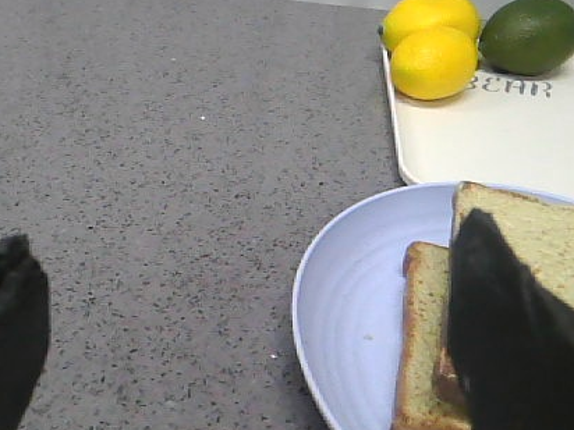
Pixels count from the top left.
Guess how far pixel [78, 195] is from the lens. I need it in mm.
405
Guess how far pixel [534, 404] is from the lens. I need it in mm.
89
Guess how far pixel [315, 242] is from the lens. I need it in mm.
337
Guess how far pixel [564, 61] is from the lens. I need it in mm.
580
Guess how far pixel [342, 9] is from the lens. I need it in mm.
704
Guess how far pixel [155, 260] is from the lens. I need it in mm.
365
